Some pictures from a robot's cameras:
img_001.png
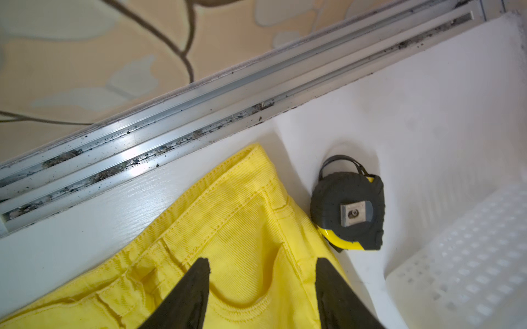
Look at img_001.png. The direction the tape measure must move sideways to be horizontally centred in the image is left.
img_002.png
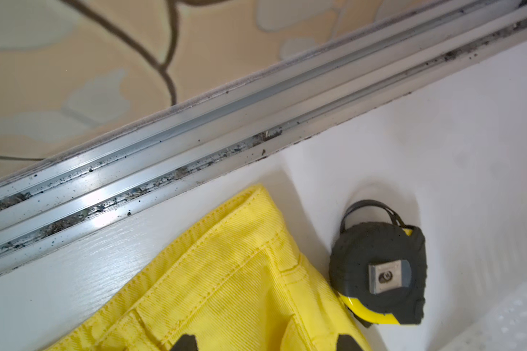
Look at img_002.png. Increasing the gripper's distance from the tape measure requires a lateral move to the left.
